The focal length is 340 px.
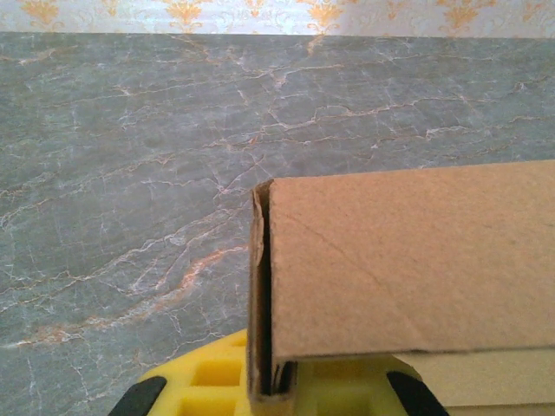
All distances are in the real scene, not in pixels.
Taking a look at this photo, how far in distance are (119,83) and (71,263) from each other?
18.0cm

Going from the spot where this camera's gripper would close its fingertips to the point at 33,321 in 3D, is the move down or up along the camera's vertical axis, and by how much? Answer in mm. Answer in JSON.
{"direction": "down", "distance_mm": 27}

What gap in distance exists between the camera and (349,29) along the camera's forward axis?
0.36 meters

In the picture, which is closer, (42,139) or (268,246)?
(268,246)

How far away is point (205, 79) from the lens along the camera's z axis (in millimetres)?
314

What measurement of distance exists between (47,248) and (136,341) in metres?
0.09

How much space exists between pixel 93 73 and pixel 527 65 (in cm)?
42.5

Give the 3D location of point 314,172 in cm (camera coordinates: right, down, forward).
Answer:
(3.0, -2.7, 25.1)

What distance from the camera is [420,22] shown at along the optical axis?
0.36m

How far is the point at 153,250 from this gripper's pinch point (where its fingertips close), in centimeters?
13.9

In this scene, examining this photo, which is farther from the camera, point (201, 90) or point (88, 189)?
point (201, 90)

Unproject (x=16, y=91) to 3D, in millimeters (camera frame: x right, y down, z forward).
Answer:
(-225, -103, 296)

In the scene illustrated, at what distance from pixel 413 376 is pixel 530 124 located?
0.32 metres

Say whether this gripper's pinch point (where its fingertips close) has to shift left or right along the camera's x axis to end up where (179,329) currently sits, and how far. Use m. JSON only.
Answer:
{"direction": "left", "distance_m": 0.052}

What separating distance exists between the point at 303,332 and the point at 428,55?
1.256 feet

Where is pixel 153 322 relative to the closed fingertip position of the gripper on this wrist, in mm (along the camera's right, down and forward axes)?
(-67, 27, 91)

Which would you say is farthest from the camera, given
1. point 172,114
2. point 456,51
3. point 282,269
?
point 456,51

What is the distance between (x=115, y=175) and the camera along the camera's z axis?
0.24 m

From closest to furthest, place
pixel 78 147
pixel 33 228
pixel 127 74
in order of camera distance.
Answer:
pixel 33 228 < pixel 78 147 < pixel 127 74

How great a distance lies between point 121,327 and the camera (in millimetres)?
183

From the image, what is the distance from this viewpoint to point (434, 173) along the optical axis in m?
0.06

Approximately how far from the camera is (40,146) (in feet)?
0.85

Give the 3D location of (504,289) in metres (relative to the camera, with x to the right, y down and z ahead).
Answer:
(0.032, 0.011, 0.047)

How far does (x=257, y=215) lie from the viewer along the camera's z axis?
65 millimetres

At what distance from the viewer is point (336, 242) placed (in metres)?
0.06

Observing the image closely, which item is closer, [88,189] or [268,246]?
[268,246]

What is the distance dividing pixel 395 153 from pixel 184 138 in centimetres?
16.5
